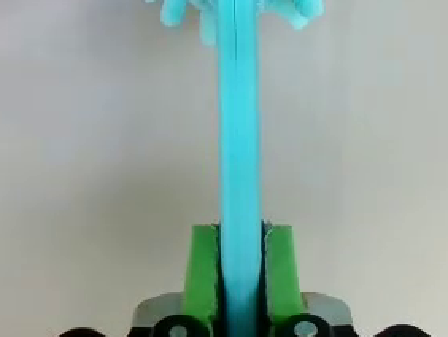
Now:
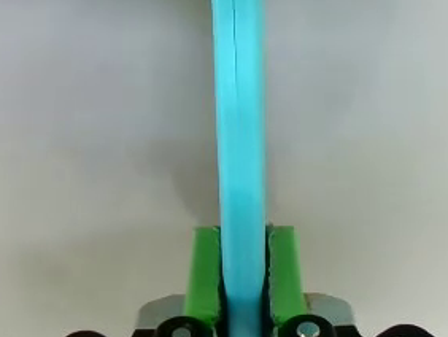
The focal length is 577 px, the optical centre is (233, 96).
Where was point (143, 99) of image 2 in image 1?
[51, 80]
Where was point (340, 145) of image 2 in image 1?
[178, 77]
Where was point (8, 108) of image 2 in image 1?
out of view
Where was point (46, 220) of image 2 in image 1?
[13, 170]
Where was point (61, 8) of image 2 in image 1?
out of view
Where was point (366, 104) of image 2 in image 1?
[186, 47]
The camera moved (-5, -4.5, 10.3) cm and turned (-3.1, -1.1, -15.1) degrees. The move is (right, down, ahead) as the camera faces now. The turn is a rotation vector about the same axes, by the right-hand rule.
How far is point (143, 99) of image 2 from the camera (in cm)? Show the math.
Same point in image 1: (51, 80)
Lens distortion: too large to triangulate
Depth by eye ~ 16.9 cm
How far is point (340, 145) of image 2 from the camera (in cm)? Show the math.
Same point in image 1: (178, 77)
Lens distortion: small
Corrected for the turn = (178, 77) rotated by (3.1, 1.1, 15.1) degrees = (200, 34)
Shift in x = 200 - 340 = -140 px
Pixels from centre = 200 - 233 = -33 px
Depth = (focal length * move right - pixels from centre * move ahead) / shift = (577 * (-5) - (-33) * 10.3) / (-140) = (-2885 - (-339.9)) / (-140) = -2545.1 / (-140) = 18.2 cm
